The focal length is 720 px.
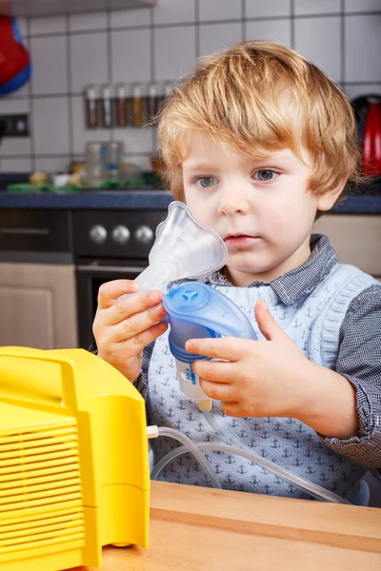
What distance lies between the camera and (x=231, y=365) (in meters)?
0.67

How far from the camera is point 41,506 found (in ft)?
1.92

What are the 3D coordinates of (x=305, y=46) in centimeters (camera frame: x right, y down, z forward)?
(43, -91, 271)

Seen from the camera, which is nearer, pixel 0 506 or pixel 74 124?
pixel 0 506

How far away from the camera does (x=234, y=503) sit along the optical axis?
27.4 inches

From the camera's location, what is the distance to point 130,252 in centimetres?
235

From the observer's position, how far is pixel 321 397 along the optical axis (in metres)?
0.73

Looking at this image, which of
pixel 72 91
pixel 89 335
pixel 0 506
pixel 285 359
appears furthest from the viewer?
pixel 72 91

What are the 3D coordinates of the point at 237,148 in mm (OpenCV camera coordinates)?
(60, -175, 921)

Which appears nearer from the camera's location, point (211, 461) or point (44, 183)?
point (211, 461)

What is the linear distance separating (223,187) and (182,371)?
303 mm

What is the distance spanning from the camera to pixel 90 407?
1.89ft

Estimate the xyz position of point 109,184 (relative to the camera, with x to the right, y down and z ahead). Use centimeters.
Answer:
(-30, -38, 268)

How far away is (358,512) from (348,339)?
289 millimetres

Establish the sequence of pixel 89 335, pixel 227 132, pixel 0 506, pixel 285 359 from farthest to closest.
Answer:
pixel 89 335
pixel 227 132
pixel 285 359
pixel 0 506

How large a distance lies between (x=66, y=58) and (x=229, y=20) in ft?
2.40

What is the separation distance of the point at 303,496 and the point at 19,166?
256 cm

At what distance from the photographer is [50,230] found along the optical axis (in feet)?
8.02

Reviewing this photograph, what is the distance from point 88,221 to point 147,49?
0.92 metres

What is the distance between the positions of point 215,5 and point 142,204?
101cm

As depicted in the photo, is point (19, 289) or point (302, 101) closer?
point (302, 101)

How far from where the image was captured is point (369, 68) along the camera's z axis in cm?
267

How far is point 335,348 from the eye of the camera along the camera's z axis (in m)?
0.96
